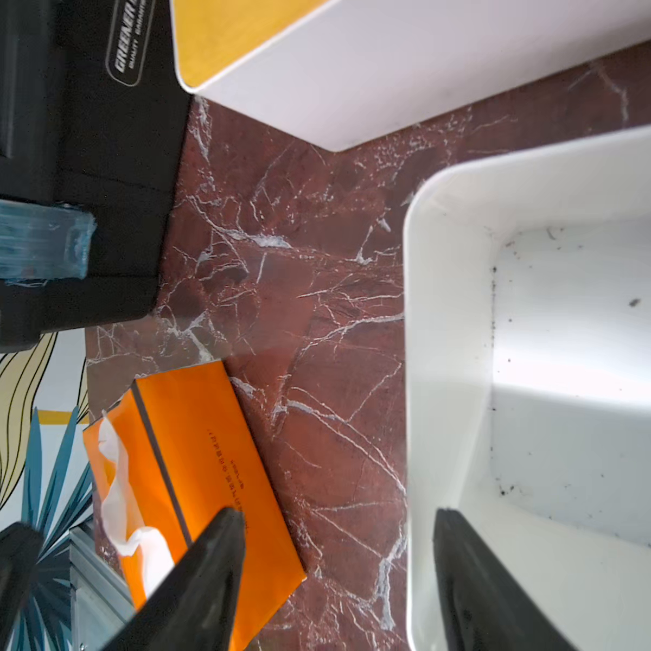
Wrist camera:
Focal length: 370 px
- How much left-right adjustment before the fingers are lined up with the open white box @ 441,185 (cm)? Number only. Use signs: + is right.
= 2.7
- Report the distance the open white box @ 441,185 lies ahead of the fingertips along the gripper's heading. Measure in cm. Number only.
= 3.7
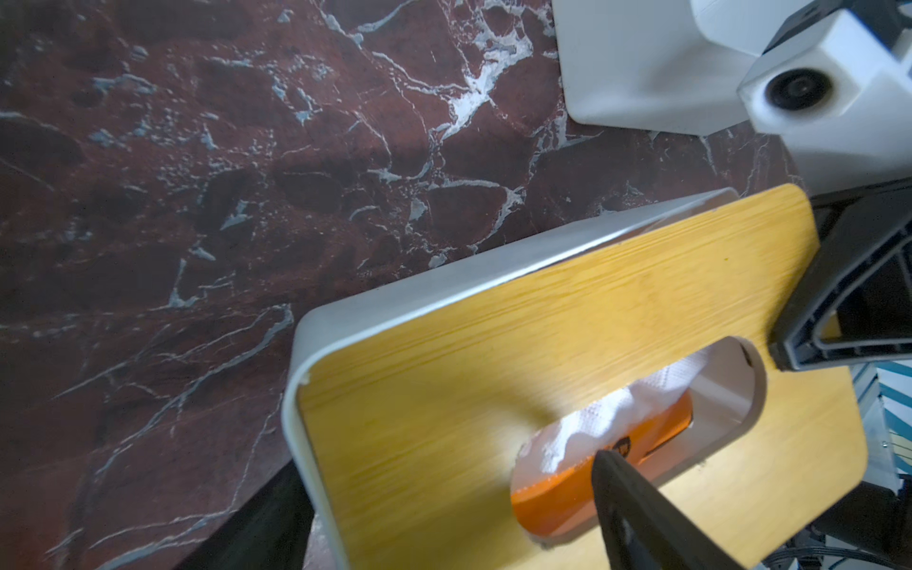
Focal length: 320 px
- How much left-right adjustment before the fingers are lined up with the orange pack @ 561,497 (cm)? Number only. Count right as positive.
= 3.9
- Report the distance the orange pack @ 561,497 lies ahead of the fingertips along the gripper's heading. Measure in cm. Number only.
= 0.8
